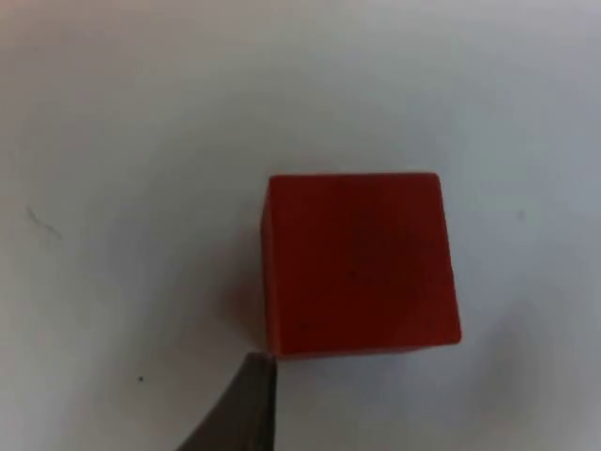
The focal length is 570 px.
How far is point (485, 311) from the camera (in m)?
0.20
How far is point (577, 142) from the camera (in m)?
0.23
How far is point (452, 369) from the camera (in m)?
0.20
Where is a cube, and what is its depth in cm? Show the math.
Location: (358, 272)
Edges: (355, 174), (364, 352)
Size in the image = sqrt((364 - 355)**2 + (352 - 174)**2) = 178 px
True size ~ 4.8 cm
Depth = focal length * true size / size in the image = 570 * 4.8 / 178 = 15.4 cm
